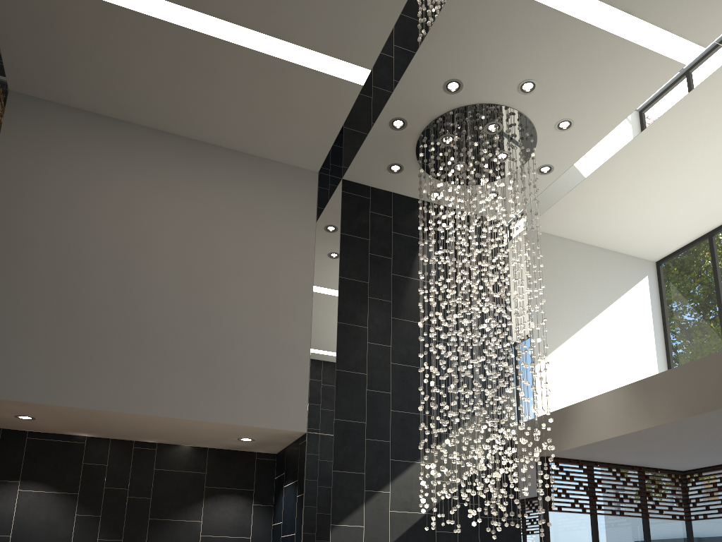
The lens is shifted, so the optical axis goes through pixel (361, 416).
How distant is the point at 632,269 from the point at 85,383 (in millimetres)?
7402

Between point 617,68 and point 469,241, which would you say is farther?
point 469,241

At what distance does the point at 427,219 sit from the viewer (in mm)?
7591

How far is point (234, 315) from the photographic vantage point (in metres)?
6.35

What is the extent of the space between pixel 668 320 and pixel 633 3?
4736 mm

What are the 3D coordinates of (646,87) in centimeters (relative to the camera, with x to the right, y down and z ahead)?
(273, -315, 582)

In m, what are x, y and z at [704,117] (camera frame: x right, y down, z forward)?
(3.49, -3.04, 6.18)

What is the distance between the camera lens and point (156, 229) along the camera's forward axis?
246 inches

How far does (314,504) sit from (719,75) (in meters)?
5.61

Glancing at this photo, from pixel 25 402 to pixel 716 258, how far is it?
8383mm

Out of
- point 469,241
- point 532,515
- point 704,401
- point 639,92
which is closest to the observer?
point 704,401

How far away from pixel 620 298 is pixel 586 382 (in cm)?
151

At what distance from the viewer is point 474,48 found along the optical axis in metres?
5.43

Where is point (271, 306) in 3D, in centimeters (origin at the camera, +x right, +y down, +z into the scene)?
(-96, -119, 654)

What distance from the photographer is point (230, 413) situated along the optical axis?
240 inches

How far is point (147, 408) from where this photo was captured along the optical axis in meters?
5.81

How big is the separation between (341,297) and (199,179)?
6.47 ft

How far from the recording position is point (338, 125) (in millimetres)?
6392

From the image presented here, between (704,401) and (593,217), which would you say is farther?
(593,217)

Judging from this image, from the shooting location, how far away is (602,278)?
8.50 m

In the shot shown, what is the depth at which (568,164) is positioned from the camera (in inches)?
273

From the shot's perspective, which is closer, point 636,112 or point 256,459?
point 636,112

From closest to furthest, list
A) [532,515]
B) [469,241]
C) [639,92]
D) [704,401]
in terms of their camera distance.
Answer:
[704,401]
[639,92]
[532,515]
[469,241]
